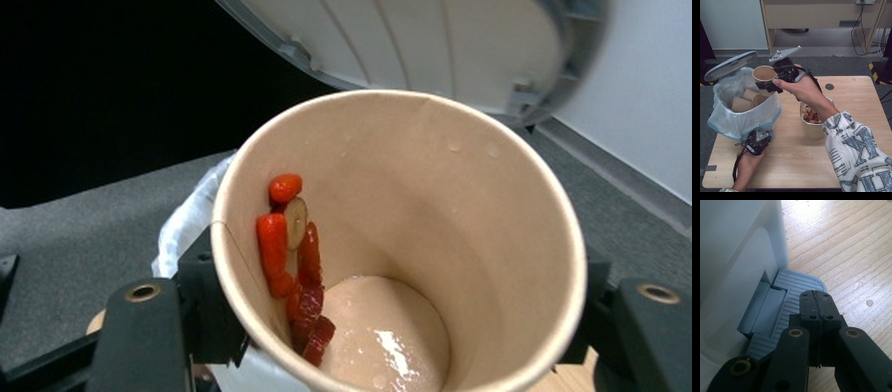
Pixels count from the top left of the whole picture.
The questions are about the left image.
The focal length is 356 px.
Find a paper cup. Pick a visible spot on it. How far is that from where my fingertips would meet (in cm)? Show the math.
Where the fingertips would meet: at (372, 216), depth ~ 11.2 cm
Paper cup: at (425, 245), depth ~ 14.7 cm
Forward = object depth - fingertip depth = 14.7 - 11.2 = 3.5 cm
Right of the fingertips ~ 2.5 cm
Down from the fingertips ~ 1.4 cm
Total distance = sqrt(forward**2 + right**2 + down**2) = sqrt(3.5**2 + 2.5**2 + 1.4**2) = 4.5 cm
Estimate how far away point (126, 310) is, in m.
0.060
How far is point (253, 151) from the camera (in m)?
0.083
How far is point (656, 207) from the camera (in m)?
1.304
